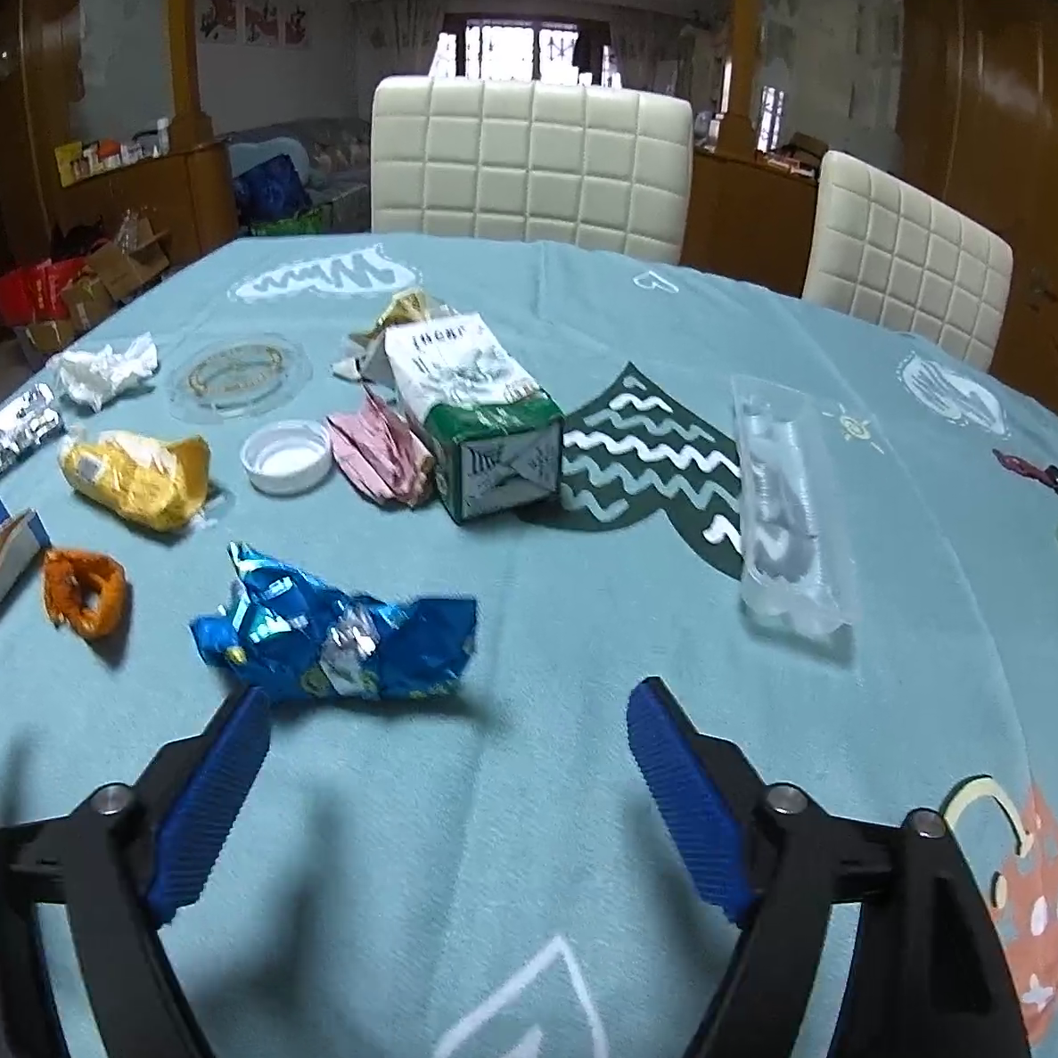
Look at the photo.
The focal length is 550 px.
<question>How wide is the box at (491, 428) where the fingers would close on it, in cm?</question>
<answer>Around 5.3 cm, I'd say.</answer>
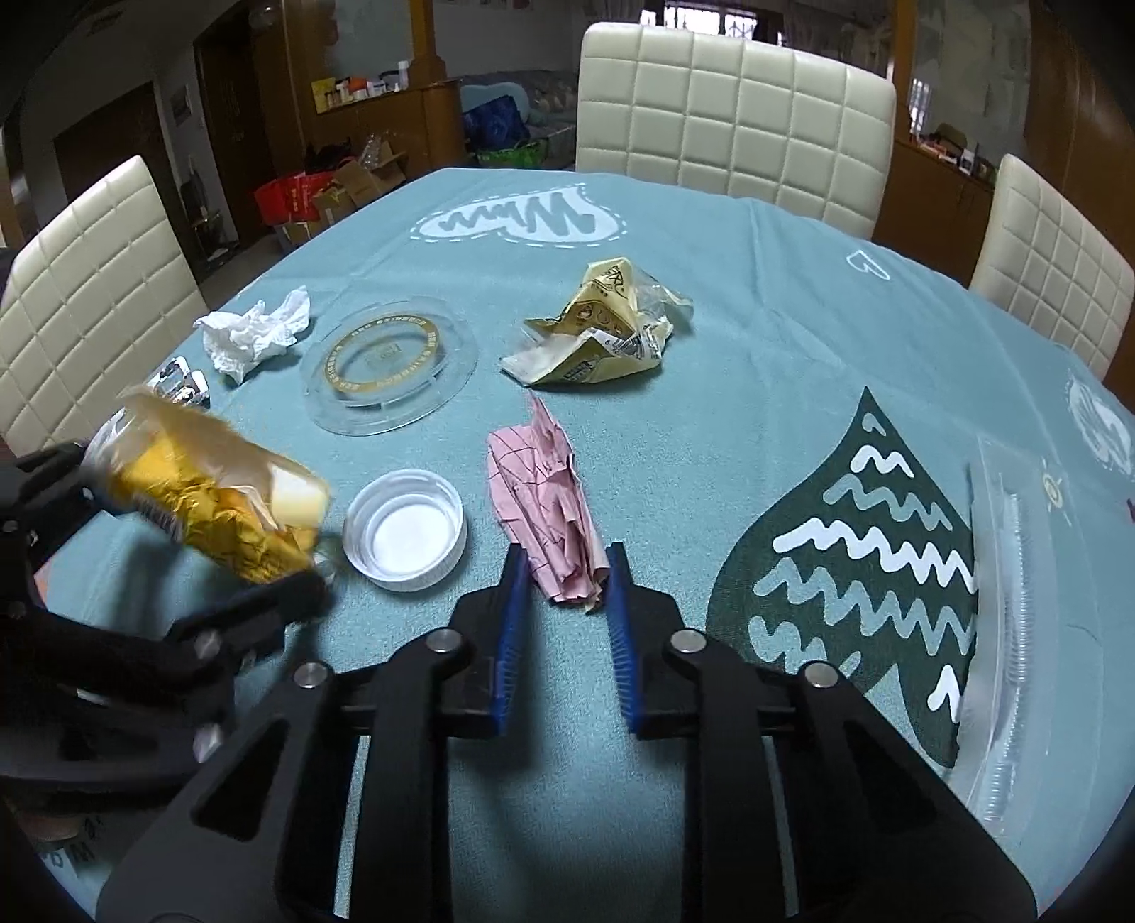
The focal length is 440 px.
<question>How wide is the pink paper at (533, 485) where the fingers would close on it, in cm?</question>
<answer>Around 2.7 cm, I'd say.</answer>
